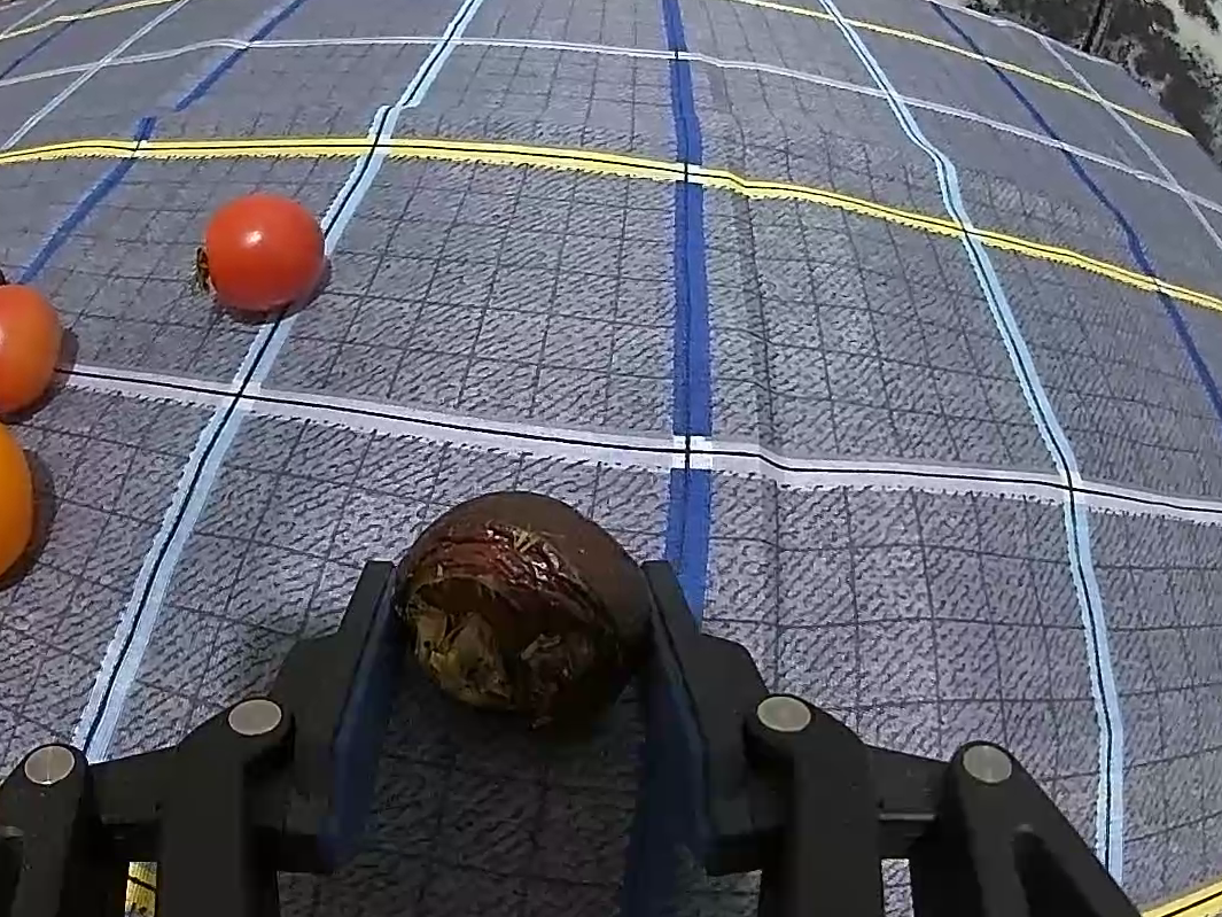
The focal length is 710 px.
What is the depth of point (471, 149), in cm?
22.4
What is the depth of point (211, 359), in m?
0.167
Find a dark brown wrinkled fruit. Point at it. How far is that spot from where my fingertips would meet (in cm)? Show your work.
Where the fingertips would meet: pixel (517, 594), depth ≈ 12.9 cm
Dark brown wrinkled fruit: pixel (521, 604), depth ≈ 9.1 cm
Ahead = object depth − fingertip depth = 9.1 − 12.9 = -3.8 cm
Right of the fingertips ≈ 0.0 cm
Down from the fingertips ≈ -0.9 cm
Distance = √(ahead² + right² + down²) = √((-3.8)² + 0.0² + (-0.9)²) = 3.9 cm
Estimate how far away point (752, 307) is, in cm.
17.5
